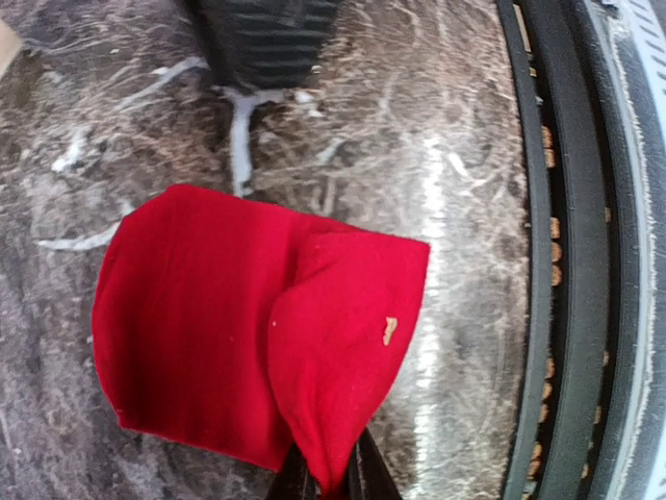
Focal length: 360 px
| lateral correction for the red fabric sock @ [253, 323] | left |
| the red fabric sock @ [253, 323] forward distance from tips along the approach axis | 22 millimeters |
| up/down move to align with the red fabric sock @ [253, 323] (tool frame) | up 25 millimeters |
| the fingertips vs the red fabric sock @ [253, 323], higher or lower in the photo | lower |
